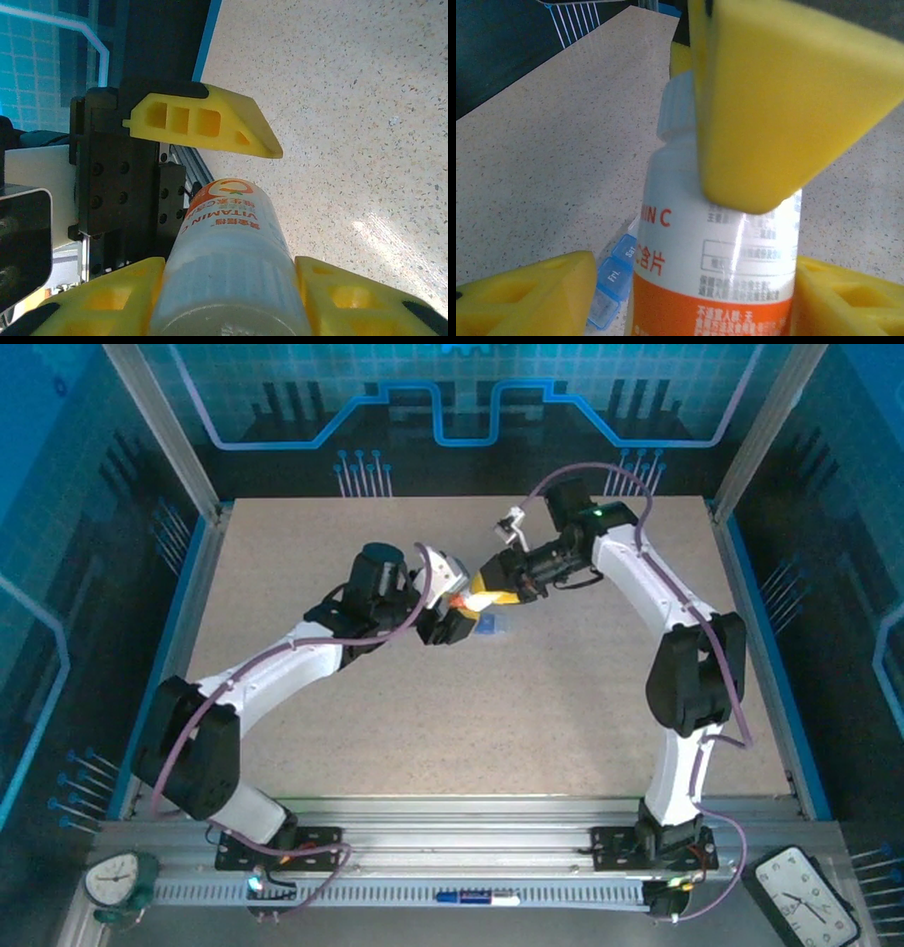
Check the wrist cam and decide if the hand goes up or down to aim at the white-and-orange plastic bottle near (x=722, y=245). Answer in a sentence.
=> I'd say up.
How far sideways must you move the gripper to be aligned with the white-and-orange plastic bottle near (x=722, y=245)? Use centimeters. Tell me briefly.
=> Roughly 0.8 cm to the right.
